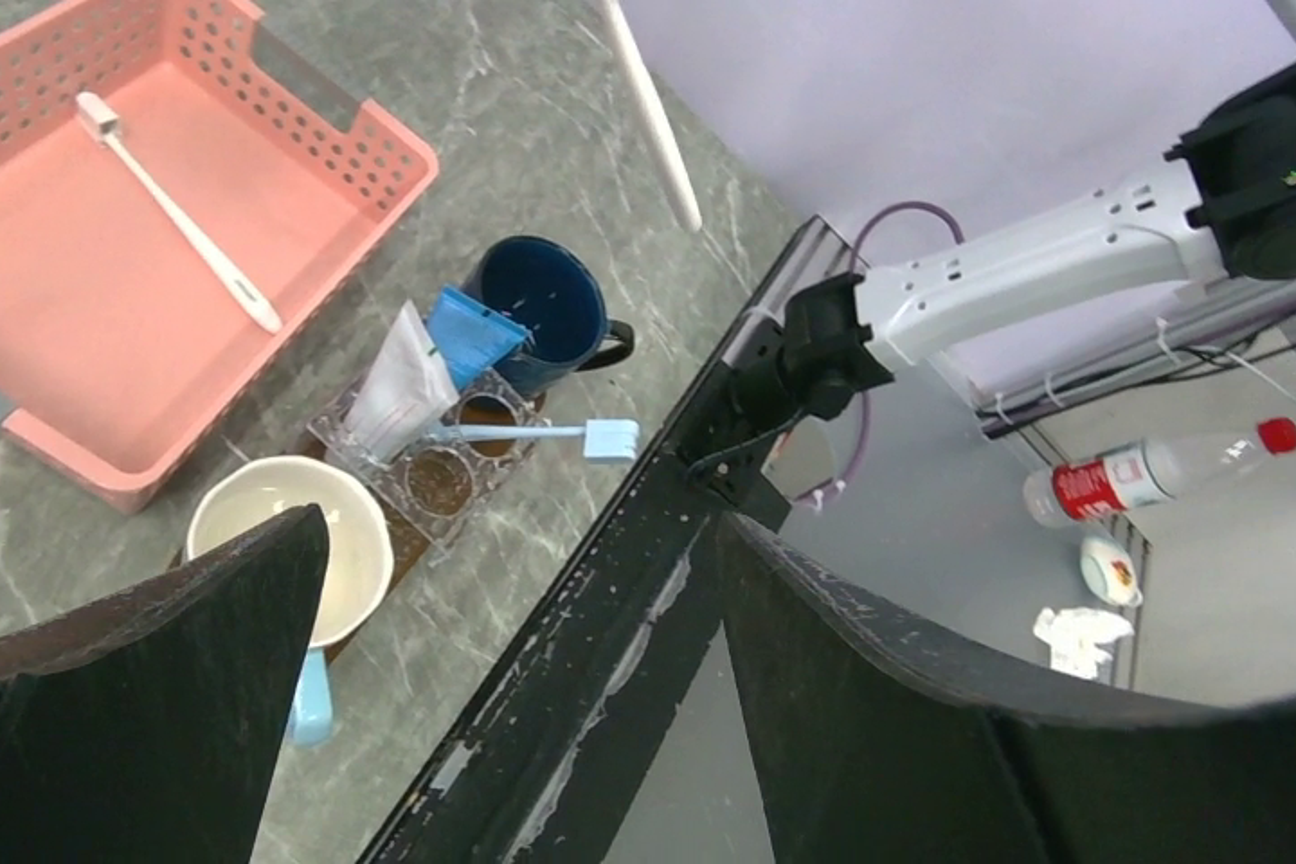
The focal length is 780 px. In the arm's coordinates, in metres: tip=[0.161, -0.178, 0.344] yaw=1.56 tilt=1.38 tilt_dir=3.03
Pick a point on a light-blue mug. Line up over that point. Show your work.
Light-blue mug: pixel (285, 481)
Spot straight below the gripper: (251, 714)
Error right in the image ≈ -0.020 m (measured in the arm's xy plane; from this camera angle, the point appears right of the landing spot)
Error up in the image ≈ 0.083 m
Image right, in the arm's axes = (cos(yaw), sin(yaw)) = (cos(1.56), sin(1.56)) = (0.011, 1.000)
Image up, in the arm's axes = (-sin(yaw), cos(yaw)) = (-1.000, 0.011)
Move = error right × image right + error up × image up = -0.020 × (0.011, 1.000) + 0.083 × (-1.000, 0.011) = (-0.083, -0.019) m
Target = tip + move = (0.161, -0.178) + (-0.083, -0.019) = (0.078, -0.197) m
Length of the move = √((-0.083)² + (-0.019)²) = 0.085 m
Lined up before moving (within 0.02 m)? 0.085 ≥ 0.02, so no
